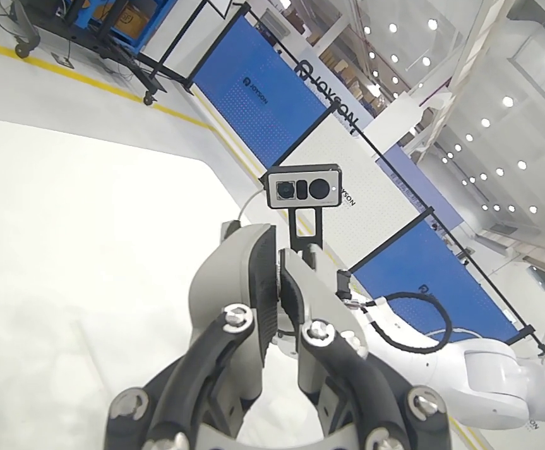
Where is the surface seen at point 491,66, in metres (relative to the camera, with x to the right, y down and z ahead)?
(3.083, -2.249, 4.185)

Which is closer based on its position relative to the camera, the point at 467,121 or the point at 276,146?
the point at 276,146

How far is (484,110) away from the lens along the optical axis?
490.5 cm

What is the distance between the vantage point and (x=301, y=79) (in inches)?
128.59

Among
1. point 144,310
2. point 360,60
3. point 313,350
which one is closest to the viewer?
point 313,350

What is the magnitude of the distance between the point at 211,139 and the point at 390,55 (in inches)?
172.99

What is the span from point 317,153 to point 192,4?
70.98 inches

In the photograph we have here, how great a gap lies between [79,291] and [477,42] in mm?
4942

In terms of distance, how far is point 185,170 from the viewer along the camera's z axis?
0.709 m

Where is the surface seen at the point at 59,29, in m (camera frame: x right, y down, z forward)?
(-1.353, -1.242, 1.975)

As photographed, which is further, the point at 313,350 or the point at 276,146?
the point at 276,146

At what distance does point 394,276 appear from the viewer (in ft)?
9.987

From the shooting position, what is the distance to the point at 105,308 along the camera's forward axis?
340mm

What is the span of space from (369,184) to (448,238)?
936mm

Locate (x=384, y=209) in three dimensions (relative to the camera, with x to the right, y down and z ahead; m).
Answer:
(1.134, -0.158, 3.039)

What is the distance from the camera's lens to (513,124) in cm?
454.2

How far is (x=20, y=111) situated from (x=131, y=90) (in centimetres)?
119.9

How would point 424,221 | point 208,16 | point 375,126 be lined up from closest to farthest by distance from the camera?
point 424,221 < point 208,16 < point 375,126

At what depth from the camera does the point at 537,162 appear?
4574 mm

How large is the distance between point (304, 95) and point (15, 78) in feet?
8.042

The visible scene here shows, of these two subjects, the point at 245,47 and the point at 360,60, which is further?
the point at 360,60

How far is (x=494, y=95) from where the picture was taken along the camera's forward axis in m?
4.487

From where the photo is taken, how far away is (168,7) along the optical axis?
2.754 m
